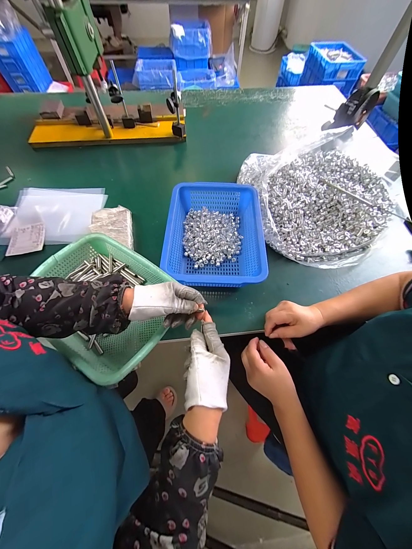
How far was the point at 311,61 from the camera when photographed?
1932 mm

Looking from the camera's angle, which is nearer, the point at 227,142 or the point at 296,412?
the point at 296,412

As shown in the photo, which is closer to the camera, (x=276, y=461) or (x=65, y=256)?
(x=65, y=256)

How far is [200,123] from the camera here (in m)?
0.92

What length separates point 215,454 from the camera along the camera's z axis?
23.5cm

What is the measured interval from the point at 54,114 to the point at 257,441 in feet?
5.74

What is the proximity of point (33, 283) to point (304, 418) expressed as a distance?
0.49 m

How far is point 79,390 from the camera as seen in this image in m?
0.26

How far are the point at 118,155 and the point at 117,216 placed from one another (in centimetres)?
38.4

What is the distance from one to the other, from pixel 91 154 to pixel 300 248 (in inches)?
34.00

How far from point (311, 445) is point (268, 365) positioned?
13.7 cm

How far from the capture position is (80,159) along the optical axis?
81.6cm

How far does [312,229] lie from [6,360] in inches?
26.73

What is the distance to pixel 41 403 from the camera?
0.17 meters

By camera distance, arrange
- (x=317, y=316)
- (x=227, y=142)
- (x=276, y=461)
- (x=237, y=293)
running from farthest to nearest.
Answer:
(x=227, y=142), (x=276, y=461), (x=237, y=293), (x=317, y=316)

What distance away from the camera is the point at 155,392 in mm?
1030

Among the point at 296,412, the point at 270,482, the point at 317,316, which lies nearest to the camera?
the point at 296,412

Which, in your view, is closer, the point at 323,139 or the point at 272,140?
the point at 323,139

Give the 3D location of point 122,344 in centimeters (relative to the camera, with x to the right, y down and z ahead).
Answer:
(-16.7, 14.1, 41.2)

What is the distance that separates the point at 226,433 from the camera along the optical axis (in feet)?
3.29

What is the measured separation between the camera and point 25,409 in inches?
6.45

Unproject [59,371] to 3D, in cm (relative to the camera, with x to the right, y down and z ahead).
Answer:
(-17.2, 11.4, 24.2)

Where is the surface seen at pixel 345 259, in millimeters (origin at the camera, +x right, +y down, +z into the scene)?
(385, -41, 568)
